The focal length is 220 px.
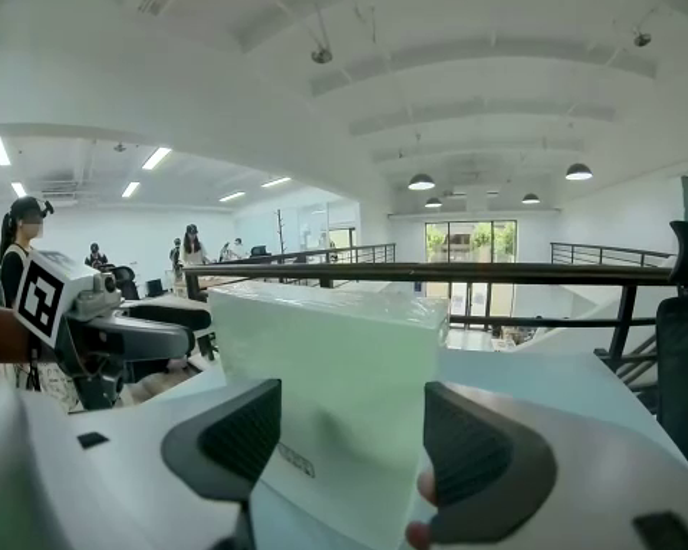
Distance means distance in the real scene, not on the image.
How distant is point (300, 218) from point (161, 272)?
445.7 centimetres

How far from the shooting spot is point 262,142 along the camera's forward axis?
2522 mm

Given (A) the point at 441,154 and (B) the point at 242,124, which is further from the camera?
(A) the point at 441,154

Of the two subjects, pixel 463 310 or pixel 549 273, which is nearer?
pixel 549 273

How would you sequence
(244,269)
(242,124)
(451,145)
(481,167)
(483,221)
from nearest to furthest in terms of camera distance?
(244,269) → (242,124) → (451,145) → (481,167) → (483,221)

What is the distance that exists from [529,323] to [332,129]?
4.455 meters

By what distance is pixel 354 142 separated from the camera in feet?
14.847

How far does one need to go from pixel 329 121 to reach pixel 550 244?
23.653 ft

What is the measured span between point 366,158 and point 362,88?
2.307 metres

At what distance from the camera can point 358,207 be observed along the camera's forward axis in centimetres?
537.4

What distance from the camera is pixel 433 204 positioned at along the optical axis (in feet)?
19.557

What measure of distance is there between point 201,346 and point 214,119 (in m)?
2.407

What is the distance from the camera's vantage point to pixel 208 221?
20.849 ft

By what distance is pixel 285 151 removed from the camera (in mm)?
2904

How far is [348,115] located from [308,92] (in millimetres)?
1050

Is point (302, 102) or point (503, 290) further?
point (503, 290)

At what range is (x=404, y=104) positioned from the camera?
3.245 metres

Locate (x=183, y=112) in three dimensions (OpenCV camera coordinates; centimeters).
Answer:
(-159.3, -159.3, 154.8)

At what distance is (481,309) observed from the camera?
23.988 ft

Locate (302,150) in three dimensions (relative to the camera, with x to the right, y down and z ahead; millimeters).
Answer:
(-688, -2035, 3220)

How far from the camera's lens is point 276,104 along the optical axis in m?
2.576

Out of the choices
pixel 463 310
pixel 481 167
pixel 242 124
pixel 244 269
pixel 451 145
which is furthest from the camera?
pixel 463 310

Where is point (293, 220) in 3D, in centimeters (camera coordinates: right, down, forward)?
(-144.9, -157.0, 605.3)
